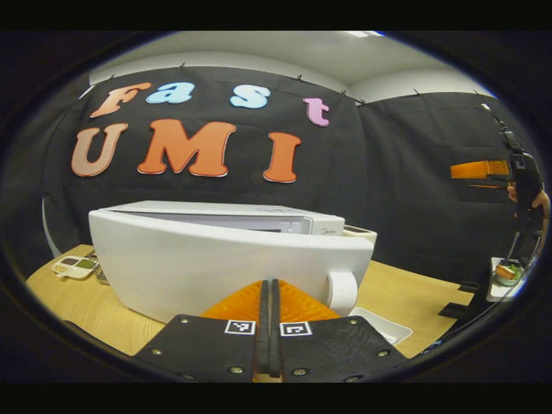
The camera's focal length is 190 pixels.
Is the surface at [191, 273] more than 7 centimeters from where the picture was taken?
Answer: yes
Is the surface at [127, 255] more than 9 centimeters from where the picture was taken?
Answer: yes
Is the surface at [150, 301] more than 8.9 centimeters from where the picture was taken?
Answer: yes
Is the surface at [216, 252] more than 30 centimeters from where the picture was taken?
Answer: no
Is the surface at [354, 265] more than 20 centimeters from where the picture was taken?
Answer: no
